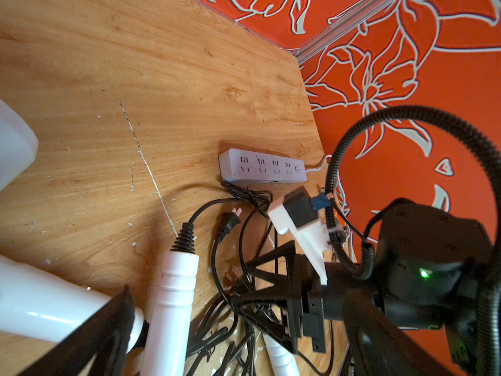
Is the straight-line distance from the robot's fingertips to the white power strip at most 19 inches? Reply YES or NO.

YES

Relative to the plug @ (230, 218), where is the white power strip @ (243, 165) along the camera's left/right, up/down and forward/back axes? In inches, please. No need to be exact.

right by 1 inch, then up by 3 inches, then forward by 1 inch

